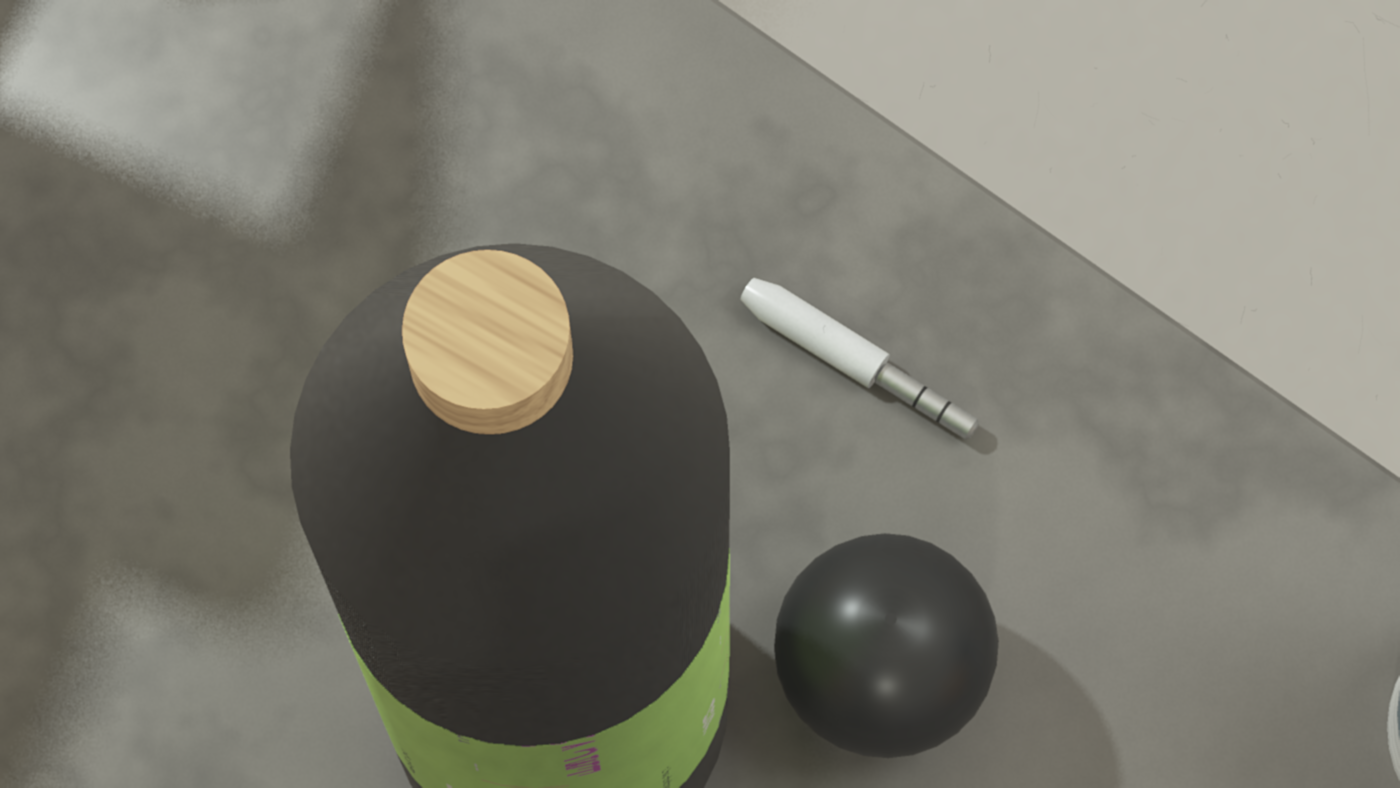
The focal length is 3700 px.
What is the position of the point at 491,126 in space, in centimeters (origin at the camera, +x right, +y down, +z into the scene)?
(-5.7, -7.3, 100.9)

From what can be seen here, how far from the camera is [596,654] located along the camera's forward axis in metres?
0.733

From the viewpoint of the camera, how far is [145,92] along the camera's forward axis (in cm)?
101.2

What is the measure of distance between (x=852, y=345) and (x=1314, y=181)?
82.1cm

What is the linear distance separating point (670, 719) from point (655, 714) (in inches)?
0.75

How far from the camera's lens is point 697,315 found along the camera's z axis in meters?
0.992

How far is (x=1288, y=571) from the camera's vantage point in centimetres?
97.1

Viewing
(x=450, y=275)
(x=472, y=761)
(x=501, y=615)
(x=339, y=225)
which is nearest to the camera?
(x=450, y=275)

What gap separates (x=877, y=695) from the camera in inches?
35.83

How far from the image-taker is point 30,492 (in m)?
0.979

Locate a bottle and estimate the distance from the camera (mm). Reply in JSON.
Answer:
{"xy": [525, 521], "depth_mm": 698}

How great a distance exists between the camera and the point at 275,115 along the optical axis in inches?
39.77

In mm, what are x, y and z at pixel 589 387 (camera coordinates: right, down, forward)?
(-21, -1, 692)

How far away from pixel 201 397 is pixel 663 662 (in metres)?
0.251

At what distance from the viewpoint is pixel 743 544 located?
0.974 meters

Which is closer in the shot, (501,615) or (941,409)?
(501,615)

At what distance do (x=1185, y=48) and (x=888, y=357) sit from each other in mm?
828

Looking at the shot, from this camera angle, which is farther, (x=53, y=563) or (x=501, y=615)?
(x=53, y=563)
